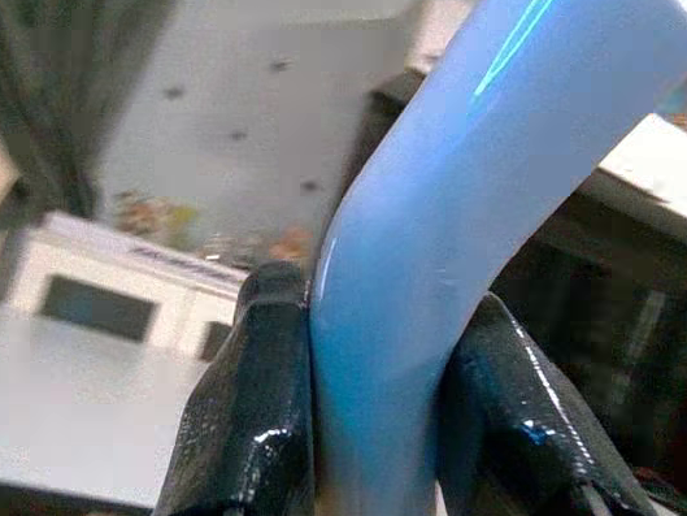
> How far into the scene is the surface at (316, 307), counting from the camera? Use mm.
69 mm
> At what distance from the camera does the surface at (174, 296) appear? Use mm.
1016 mm
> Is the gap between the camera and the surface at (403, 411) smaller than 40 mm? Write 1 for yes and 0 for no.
0
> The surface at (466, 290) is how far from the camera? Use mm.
67 mm
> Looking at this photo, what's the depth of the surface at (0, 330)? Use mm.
838 mm
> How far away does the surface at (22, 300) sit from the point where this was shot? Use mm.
933 mm
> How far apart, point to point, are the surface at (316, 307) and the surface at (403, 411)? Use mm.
18 mm
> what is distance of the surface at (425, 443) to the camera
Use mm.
74 mm
